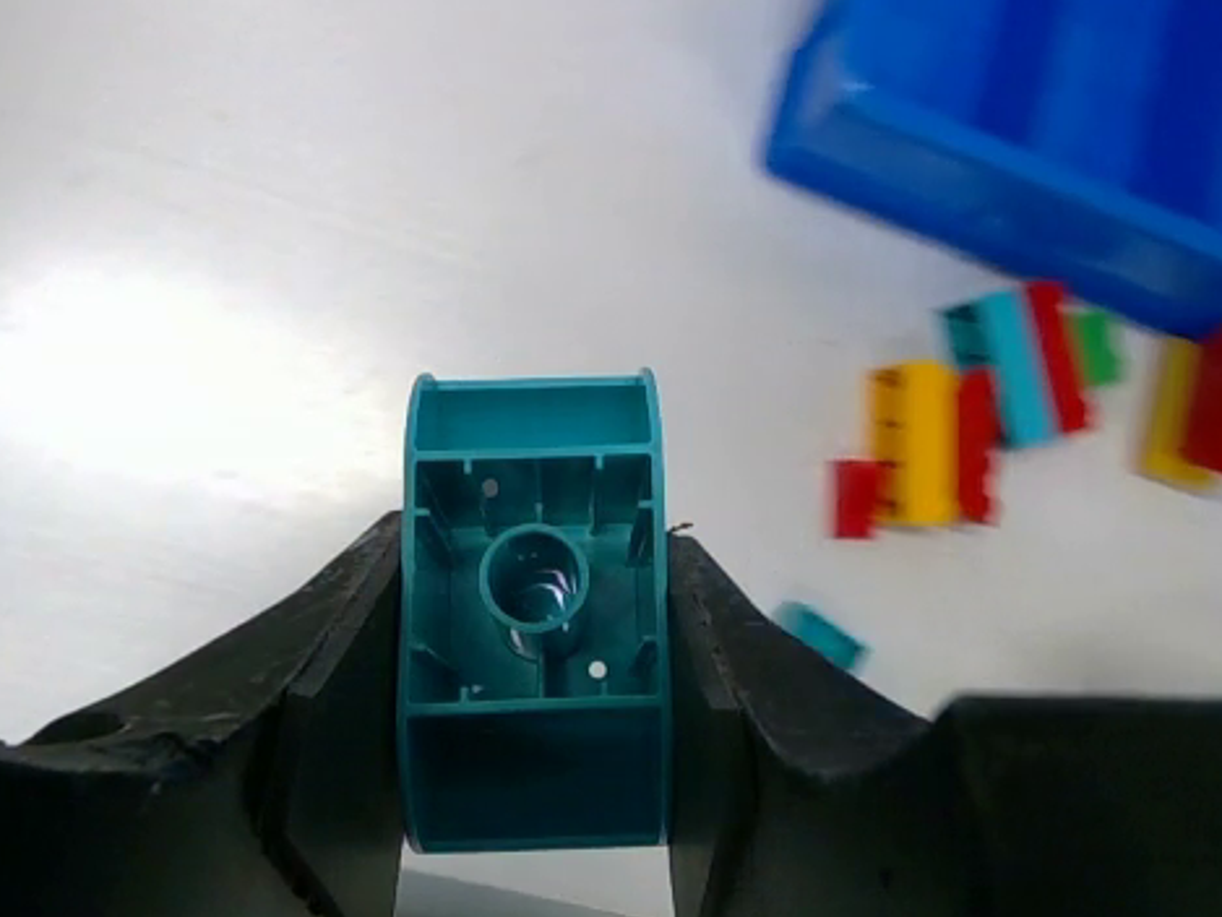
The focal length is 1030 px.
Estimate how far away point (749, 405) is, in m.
0.41
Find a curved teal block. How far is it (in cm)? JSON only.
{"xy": [535, 668], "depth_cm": 13.4}
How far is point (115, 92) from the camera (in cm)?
37.2
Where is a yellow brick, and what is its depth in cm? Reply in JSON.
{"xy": [910, 399], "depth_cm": 39.6}
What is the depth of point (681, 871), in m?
0.11
